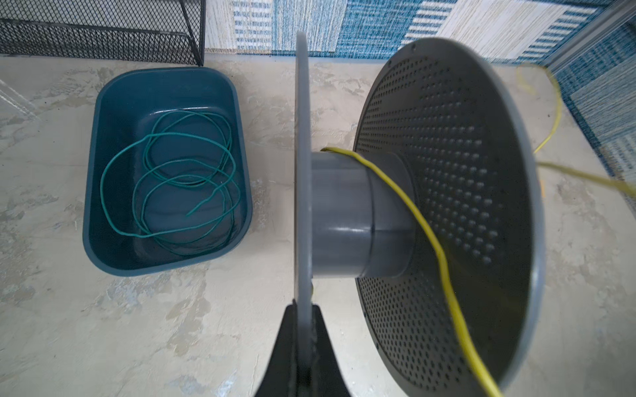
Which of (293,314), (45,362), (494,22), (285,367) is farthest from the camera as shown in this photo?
(494,22)

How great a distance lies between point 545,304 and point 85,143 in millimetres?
706

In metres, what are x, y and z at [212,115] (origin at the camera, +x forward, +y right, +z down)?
(0.354, -0.146, -0.113)

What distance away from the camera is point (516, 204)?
65 millimetres

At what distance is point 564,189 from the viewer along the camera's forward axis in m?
0.42

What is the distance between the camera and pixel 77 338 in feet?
0.79

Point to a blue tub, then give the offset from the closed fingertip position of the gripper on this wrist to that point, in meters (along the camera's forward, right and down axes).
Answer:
(165, 82), offset (0.213, -0.192, -0.192)

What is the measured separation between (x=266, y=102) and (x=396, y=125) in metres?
0.30

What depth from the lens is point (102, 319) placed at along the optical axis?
250mm

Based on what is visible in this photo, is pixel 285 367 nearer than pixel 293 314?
Yes

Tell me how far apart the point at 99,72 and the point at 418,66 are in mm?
478

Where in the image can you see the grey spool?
(358, 212)

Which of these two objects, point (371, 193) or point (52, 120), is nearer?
point (371, 193)

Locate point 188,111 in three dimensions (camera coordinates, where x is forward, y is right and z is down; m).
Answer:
(0.344, -0.180, -0.116)

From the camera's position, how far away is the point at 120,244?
0.25 m

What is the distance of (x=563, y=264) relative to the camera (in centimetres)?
36.1

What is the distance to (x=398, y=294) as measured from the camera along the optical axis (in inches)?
4.79

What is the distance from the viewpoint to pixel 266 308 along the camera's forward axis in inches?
10.90

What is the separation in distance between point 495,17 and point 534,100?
0.19 meters

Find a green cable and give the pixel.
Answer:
(198, 206)
